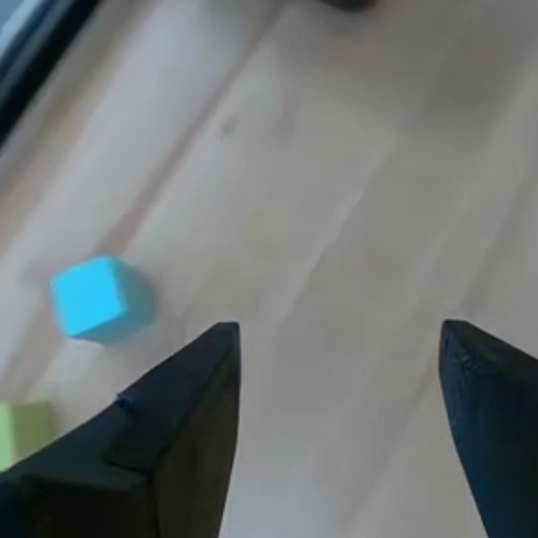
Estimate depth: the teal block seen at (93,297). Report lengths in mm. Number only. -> 261
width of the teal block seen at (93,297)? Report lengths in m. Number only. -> 0.043
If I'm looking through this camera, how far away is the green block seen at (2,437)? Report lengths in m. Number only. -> 0.253
